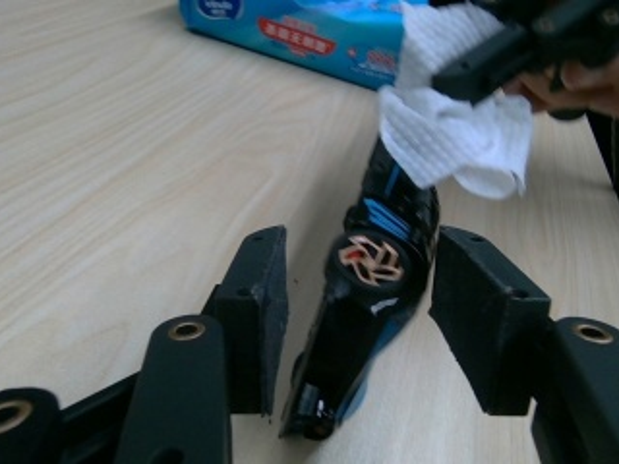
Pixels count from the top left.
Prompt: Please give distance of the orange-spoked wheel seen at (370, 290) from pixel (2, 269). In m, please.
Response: About 0.136 metres.

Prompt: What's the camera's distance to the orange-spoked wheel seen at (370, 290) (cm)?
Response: It's 10.4 centimetres away.

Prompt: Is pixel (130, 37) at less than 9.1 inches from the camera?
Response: no

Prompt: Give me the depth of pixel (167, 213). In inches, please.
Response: Maybe 7.6 inches.

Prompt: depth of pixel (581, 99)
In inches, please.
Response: It's 8.2 inches away.

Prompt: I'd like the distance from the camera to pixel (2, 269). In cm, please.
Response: 15.5 centimetres or so.

